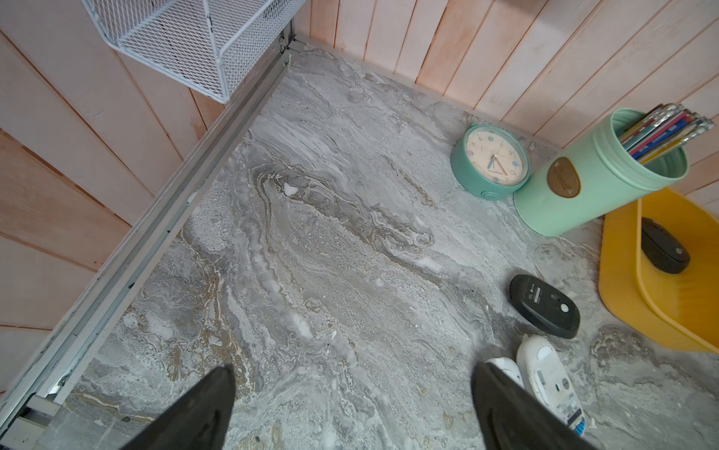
Q: What's the depth to pixel column 543, row 22? (in cm)
A: about 39.2 centimeters
Q: Pick the nearer of pixel column 541, row 138 and pixel column 112, row 23.
A: pixel column 112, row 23
Q: Please report the distance between the lens and pixel column 572, row 297. (in cm)
A: about 38.1 centimeters
Q: Work out how far pixel column 376, row 398 is from the camera's viewpoint. (in cm)
A: about 28.7 centimeters
Q: how far is pixel column 543, row 22 from pixel column 376, row 398 in real life
(in cm)
A: about 56.3 centimeters
Q: Check if pixel column 582, row 105 is closer to camera than pixel column 227, row 209.
A: no
